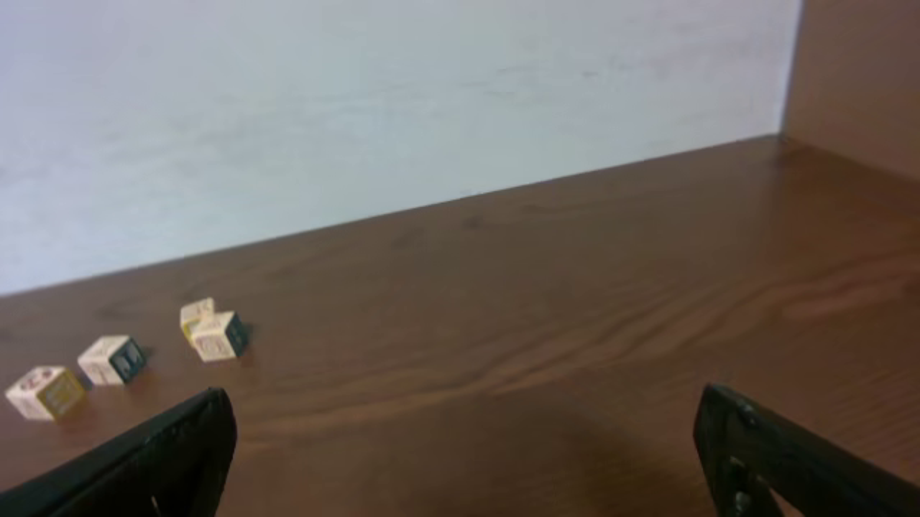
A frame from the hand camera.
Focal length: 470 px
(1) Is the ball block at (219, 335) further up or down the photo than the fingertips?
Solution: The ball block at (219, 335) is further up in the photo.
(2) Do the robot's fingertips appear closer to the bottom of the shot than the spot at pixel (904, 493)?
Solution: No.
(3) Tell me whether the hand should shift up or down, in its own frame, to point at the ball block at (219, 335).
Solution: Move the gripper down.
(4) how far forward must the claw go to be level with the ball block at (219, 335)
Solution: 10.1in along the approach axis.
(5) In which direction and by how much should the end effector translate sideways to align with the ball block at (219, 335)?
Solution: Best guess: 8.0in left.
